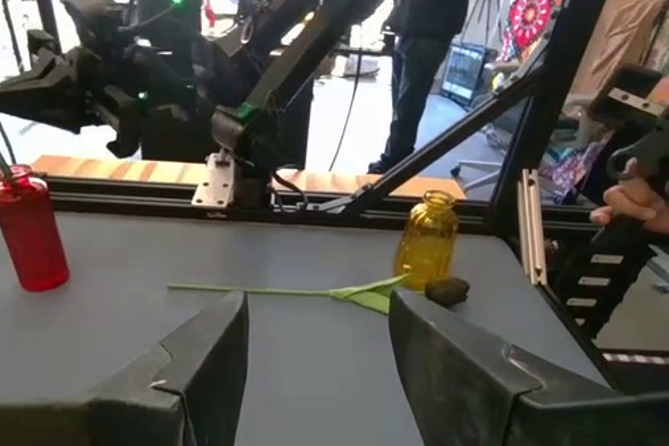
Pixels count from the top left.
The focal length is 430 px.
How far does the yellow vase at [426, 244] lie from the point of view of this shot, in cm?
48.4 cm

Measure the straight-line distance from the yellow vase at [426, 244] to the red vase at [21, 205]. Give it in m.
0.427 m

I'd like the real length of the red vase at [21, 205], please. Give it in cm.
13.5 cm

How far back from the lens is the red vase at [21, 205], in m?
0.415 m

